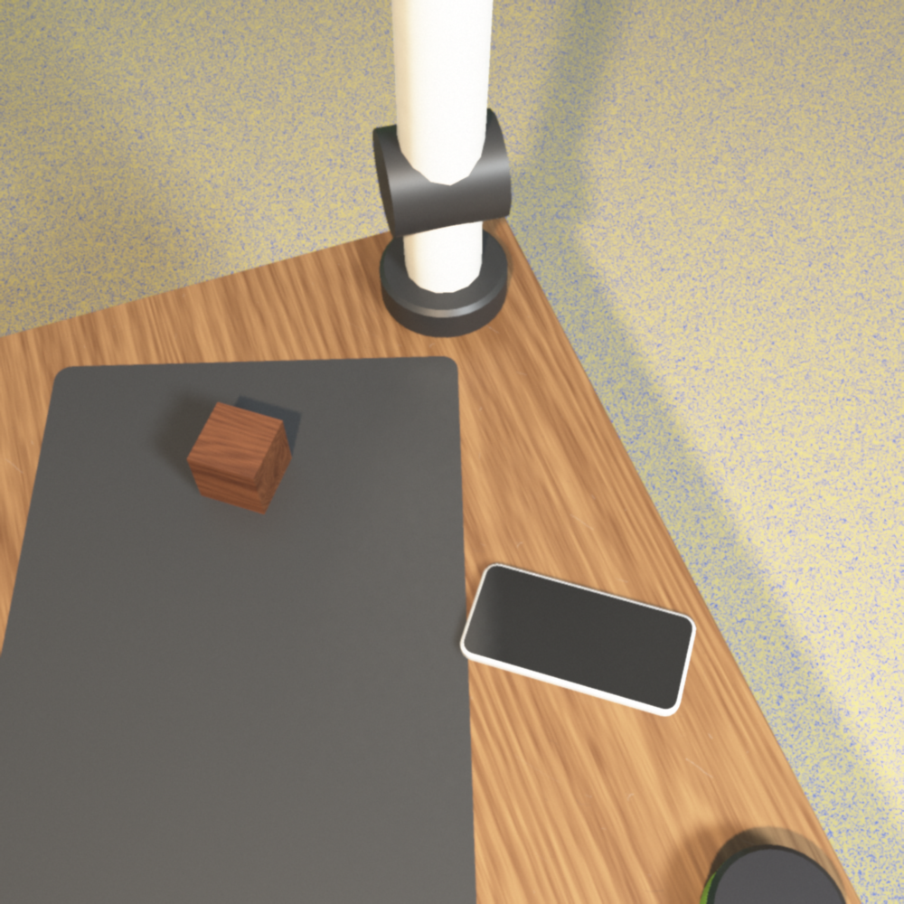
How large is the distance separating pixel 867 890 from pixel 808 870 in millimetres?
925

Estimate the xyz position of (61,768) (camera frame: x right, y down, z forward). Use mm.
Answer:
(-259, 210, 761)

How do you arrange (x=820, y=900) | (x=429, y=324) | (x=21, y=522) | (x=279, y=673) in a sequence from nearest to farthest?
1. (x=820, y=900)
2. (x=279, y=673)
3. (x=21, y=522)
4. (x=429, y=324)

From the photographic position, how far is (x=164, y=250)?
2092mm

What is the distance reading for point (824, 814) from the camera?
1.54 m

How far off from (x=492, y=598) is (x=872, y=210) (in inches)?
63.32

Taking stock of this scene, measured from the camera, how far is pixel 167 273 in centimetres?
206.3

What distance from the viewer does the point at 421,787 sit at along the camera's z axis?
2.465 ft

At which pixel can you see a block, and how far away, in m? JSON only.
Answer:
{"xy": [240, 457], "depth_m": 0.826}

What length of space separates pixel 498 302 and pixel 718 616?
911mm

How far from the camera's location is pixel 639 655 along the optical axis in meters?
0.79

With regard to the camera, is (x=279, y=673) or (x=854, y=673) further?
(x=854, y=673)

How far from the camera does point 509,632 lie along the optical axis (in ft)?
2.62

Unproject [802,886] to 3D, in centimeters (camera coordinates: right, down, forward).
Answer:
(20.9, 25.9, 68.4)

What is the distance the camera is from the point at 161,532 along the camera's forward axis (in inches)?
33.62

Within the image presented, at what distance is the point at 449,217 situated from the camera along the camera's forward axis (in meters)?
0.84

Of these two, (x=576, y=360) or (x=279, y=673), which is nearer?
(x=279, y=673)

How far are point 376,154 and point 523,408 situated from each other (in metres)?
0.23
